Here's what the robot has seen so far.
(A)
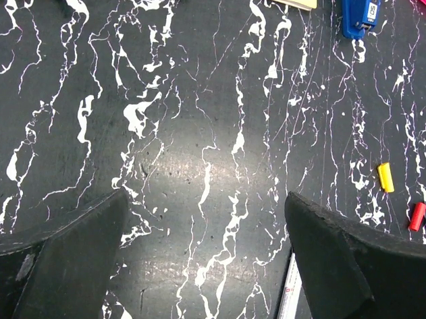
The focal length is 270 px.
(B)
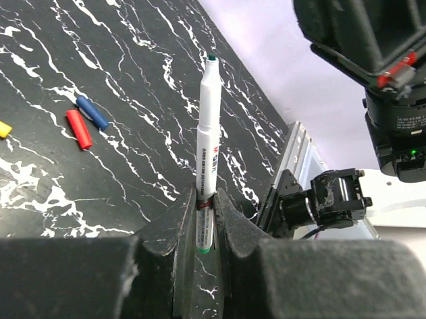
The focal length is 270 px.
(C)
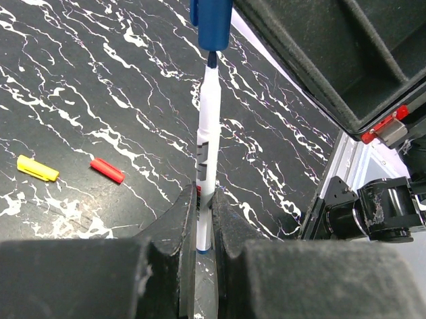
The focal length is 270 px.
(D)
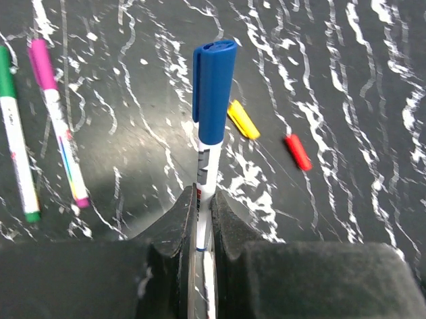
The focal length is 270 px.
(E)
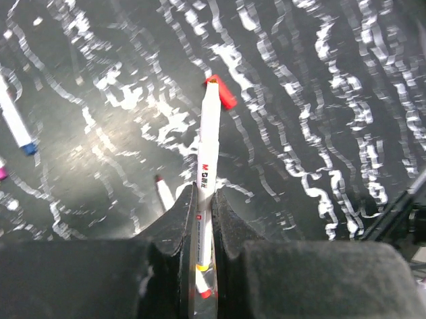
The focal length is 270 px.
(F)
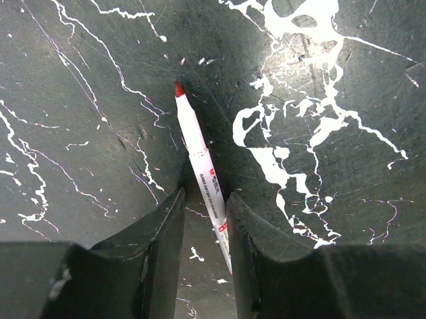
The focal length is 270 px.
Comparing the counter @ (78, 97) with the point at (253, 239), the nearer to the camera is the point at (253, 239).
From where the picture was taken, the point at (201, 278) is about 19.1 cm away.
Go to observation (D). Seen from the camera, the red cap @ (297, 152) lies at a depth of 28.8 cm.
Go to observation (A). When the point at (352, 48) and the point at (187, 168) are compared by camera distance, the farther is the point at (352, 48).
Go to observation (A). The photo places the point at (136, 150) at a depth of 29.1 cm.
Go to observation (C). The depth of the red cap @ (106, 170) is 31.2 cm.
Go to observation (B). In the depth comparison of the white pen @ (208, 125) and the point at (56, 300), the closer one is the point at (56, 300).
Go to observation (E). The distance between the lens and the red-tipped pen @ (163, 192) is 26.2 cm.
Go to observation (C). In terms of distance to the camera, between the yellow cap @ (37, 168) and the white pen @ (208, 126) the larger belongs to the yellow cap.
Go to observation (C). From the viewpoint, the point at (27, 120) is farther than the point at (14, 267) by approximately 26.9 cm.
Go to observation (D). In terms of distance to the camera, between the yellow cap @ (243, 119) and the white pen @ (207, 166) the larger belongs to the yellow cap.
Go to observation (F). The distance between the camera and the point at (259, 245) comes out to 7.2 cm.
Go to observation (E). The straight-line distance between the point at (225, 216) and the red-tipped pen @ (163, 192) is 17.0 cm.
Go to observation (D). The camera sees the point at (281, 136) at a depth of 29.2 cm.
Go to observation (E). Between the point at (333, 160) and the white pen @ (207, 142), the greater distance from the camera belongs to the point at (333, 160).
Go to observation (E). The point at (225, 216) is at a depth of 10.1 cm.
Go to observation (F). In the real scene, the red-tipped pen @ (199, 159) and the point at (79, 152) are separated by 6.3 cm, point to point.
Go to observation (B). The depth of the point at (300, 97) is 66.0 cm.
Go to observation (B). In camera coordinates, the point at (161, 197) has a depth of 32.7 cm.
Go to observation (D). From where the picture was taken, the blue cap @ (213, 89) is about 9.4 cm away.
